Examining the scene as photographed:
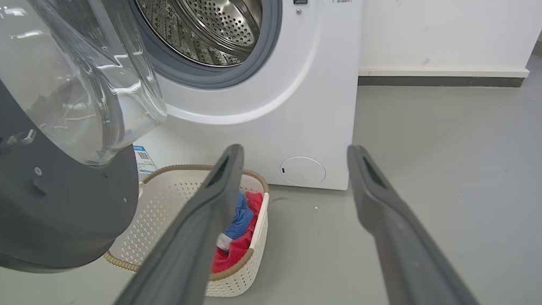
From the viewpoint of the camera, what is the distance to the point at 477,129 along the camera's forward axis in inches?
31.55

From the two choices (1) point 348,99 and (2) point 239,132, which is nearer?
(1) point 348,99

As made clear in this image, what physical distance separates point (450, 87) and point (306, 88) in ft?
2.726

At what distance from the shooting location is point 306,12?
0.411m

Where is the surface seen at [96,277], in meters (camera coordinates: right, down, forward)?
(-0.390, 0.279, 0.627)

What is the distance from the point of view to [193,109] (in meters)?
0.608

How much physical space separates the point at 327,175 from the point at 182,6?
2.204ft

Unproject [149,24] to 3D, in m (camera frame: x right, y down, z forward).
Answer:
(-0.265, -0.278, 0.578)

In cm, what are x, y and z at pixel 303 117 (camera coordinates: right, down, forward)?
(6.6, -7.2, 53.6)

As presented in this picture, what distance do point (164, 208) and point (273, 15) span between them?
505 mm

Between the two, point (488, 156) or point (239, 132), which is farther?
point (488, 156)

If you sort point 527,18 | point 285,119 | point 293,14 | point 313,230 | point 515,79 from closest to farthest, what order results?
point 293,14 < point 285,119 < point 313,230 < point 527,18 < point 515,79

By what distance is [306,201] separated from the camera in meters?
0.700

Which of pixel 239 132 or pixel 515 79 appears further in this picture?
pixel 515 79

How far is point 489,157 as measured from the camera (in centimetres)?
71.6

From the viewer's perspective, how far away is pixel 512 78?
917 millimetres

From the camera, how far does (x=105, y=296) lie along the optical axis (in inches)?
23.18

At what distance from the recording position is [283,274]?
0.575m

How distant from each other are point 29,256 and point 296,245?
0.491 meters

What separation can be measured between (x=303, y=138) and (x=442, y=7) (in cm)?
72.4

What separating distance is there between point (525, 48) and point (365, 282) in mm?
1005

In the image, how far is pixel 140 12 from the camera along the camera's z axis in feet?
1.838

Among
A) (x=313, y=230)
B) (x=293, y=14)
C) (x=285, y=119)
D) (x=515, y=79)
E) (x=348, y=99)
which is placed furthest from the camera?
(x=515, y=79)
